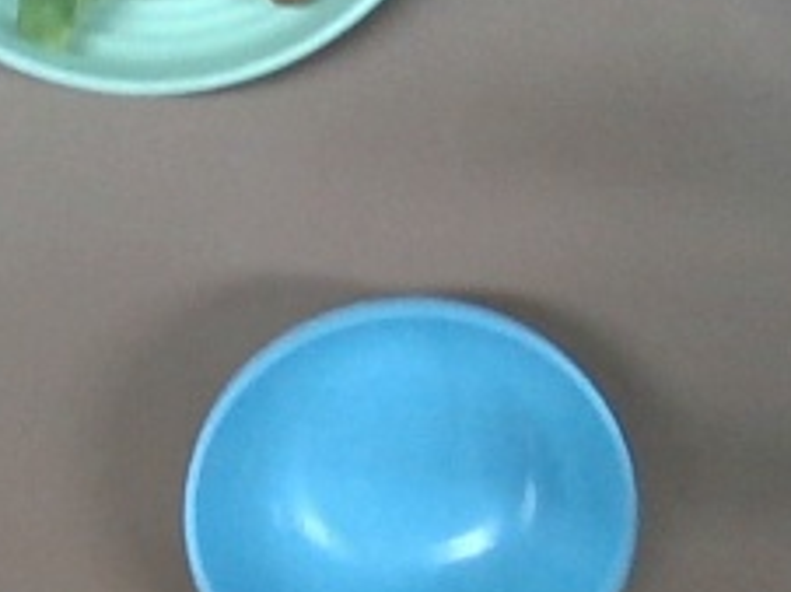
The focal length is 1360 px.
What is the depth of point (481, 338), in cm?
41.9
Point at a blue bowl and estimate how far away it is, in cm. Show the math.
Location: (411, 474)
Endpoints: (187, 511), (635, 511)
Apparent span = 635 - 187 = 448 px
True span ≈ 13.9 cm
Depth = focal length · true span / apparent span = 1360 · 13.9 / 448 = 42.2 cm
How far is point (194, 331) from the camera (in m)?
0.452
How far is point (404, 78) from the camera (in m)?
0.421
